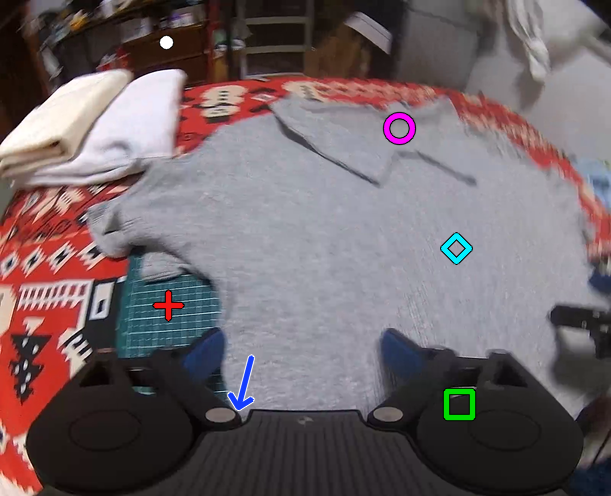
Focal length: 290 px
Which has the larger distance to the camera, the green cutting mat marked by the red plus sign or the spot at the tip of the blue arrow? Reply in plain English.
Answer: The green cutting mat marked by the red plus sign, it's more distant.
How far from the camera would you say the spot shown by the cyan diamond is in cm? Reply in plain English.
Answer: About 21.3cm.
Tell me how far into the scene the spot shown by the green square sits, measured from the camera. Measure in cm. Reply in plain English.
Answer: I'd say 6.1cm.
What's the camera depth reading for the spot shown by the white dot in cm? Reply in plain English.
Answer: About 109.2cm from the camera.
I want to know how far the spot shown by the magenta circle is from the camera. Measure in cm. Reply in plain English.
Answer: 30.6cm or so.
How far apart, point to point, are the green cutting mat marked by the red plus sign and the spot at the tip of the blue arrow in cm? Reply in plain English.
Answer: Best guess: 8.3cm.
